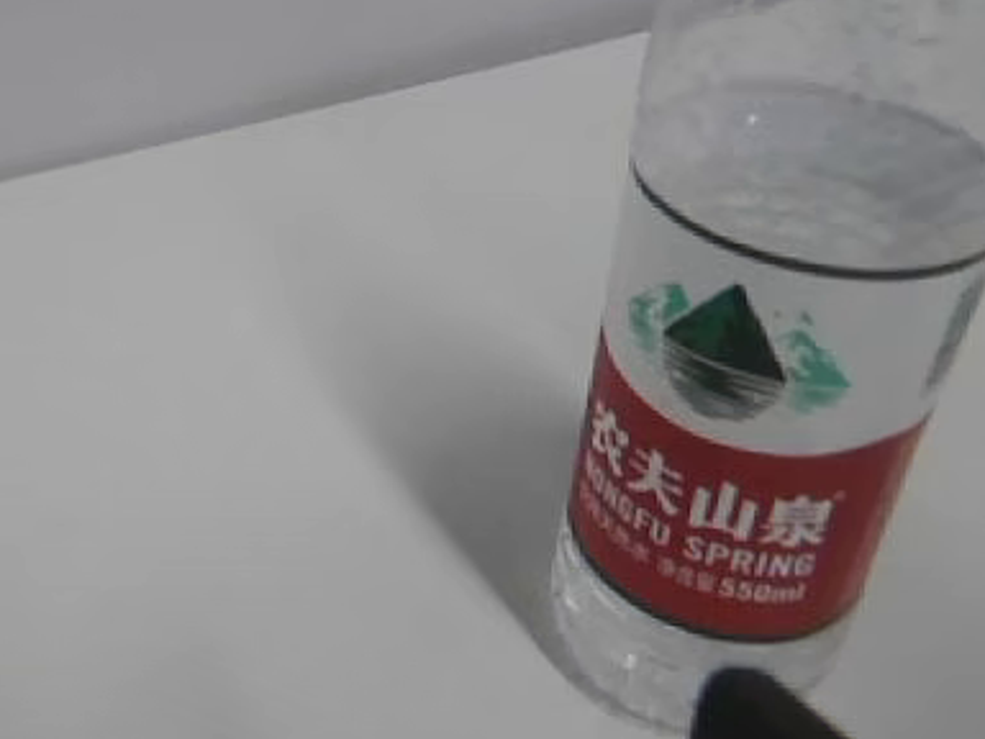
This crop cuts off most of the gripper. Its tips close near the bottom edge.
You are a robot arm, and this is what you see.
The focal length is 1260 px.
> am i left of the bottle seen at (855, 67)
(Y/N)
Y
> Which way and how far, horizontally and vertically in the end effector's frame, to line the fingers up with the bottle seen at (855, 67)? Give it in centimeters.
7.7 centimeters to the right, 4.9 centimeters up
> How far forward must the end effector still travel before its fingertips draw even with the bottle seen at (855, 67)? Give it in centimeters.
~9.5 centimeters
